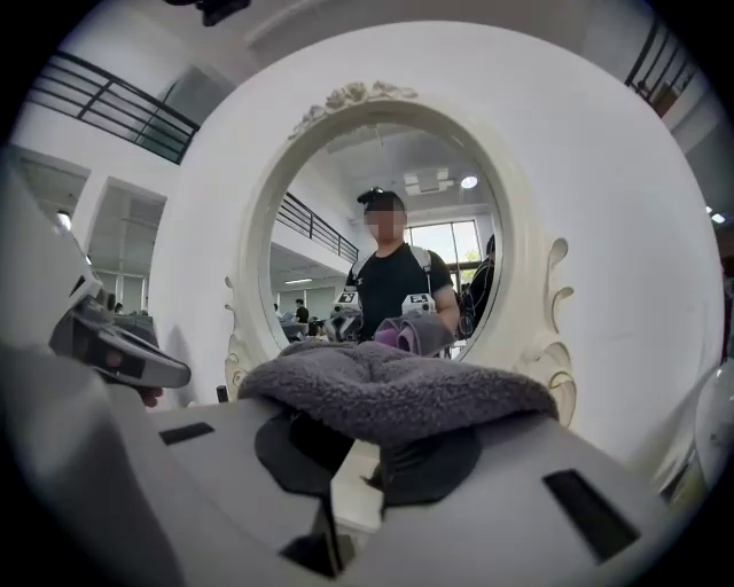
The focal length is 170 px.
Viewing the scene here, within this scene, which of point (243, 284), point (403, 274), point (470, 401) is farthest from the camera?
point (403, 274)

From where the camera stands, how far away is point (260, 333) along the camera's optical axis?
294 mm

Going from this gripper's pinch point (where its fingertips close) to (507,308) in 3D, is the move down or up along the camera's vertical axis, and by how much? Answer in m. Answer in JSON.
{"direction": "up", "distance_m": 0.032}

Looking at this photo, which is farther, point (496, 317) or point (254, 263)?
point (254, 263)

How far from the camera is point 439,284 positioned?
65.1cm

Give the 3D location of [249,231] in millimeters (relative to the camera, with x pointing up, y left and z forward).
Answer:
(130, 261, 320)

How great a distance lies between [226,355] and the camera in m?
0.329

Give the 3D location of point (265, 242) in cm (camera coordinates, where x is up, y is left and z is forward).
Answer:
(11.4, 24.5, 36.3)

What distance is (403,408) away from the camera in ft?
0.198

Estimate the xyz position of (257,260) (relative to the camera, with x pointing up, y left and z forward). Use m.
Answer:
(0.067, 0.248, 0.341)

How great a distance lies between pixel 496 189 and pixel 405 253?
531mm

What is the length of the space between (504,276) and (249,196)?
519 mm

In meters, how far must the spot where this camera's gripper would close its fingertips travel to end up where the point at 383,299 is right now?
0.594

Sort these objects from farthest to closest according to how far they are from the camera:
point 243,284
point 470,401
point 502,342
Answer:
point 243,284, point 502,342, point 470,401

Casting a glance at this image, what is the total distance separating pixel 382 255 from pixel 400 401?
72.8 cm

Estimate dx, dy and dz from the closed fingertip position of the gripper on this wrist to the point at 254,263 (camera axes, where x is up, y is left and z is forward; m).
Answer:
(0.113, 0.244, 0.226)

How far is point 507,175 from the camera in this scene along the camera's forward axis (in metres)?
0.173

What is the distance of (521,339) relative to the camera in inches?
6.36

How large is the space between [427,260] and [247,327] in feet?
2.099

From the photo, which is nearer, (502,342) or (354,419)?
(354,419)

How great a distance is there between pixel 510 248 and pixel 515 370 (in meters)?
0.149

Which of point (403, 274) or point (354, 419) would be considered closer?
point (354, 419)

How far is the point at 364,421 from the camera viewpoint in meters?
0.060

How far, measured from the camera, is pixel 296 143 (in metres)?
0.318

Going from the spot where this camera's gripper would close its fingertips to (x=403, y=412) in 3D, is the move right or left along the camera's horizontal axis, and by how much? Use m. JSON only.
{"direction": "right", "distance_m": 0.020}

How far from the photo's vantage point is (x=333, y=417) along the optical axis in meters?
0.064

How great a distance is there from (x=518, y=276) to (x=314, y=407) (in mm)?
231
